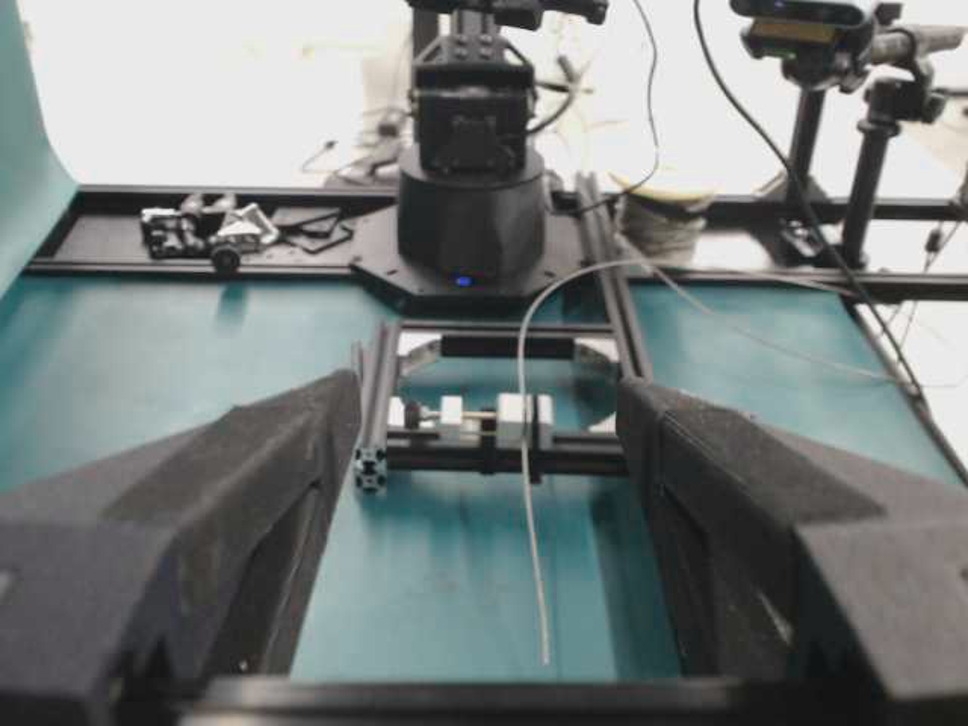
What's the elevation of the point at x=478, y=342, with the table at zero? approximately 2.5 centimeters
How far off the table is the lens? approximately 37.2 centimeters
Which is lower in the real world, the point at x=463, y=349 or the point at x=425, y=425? the point at x=463, y=349
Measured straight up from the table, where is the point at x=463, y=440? approximately 4.0 centimeters
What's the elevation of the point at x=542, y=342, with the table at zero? approximately 2.4 centimeters
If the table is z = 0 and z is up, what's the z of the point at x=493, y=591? approximately 0.0 centimeters
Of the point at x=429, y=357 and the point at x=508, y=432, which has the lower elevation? the point at x=429, y=357
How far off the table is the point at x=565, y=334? approximately 2.8 centimeters
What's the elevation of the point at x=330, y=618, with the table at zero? approximately 0.0 centimeters
